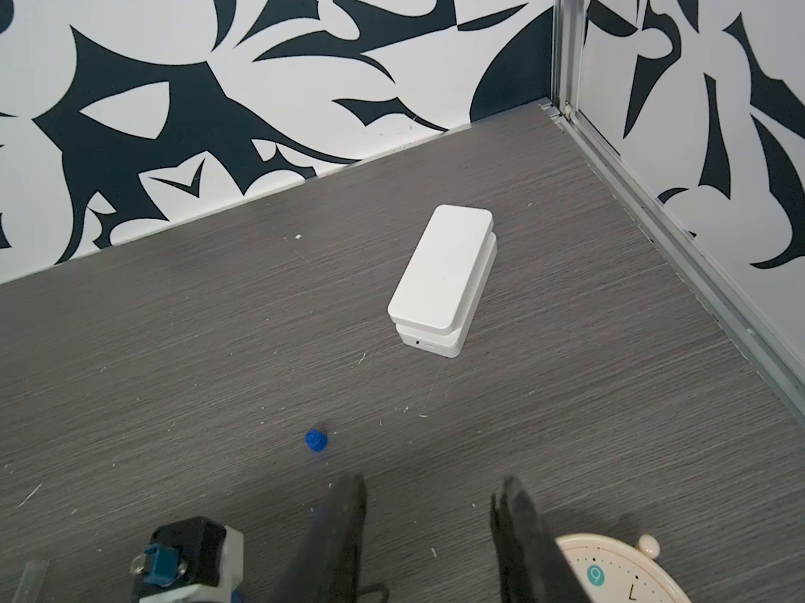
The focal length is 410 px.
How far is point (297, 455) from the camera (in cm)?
37.5
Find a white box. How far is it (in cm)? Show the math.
Location: (441, 286)
Edge pixels: (417, 347), (469, 208)
Size in the image = √((469 - 417)² + (347 - 208)²) = 148 px
True size ≈ 14.5 cm
Depth = focal length × true size / size in the image = 410 × 14.5 / 148 = 40.2 cm
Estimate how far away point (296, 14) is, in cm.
51.1
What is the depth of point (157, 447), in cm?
40.7
